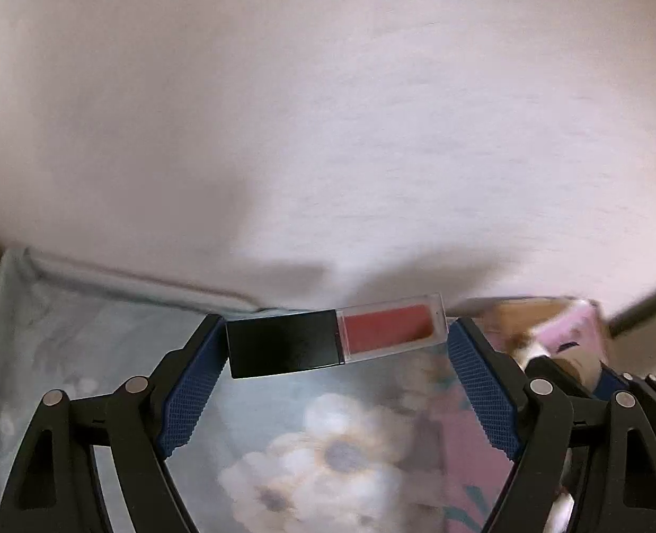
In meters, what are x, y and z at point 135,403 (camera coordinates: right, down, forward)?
(-0.047, 0.034, 0.065)

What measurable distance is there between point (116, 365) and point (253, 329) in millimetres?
280

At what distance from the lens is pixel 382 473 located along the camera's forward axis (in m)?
0.288

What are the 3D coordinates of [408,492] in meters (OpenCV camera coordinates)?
(0.081, 0.236, 0.271)

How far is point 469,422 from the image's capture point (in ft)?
0.810

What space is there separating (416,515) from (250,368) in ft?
0.957

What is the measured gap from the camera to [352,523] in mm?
267

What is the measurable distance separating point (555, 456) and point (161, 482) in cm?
7.7

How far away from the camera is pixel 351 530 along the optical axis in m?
0.263

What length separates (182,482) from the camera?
253mm

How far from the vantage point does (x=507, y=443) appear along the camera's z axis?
0.061 m

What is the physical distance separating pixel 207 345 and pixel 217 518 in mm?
286

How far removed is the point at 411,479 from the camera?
0.911 feet

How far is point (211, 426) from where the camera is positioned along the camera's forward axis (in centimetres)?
28.9

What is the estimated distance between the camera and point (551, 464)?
0.044 m

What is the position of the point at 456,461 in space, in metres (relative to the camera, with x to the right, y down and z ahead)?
(0.119, 0.186, 0.250)

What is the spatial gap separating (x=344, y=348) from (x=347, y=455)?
0.252 m

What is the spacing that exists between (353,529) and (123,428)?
32.9 cm
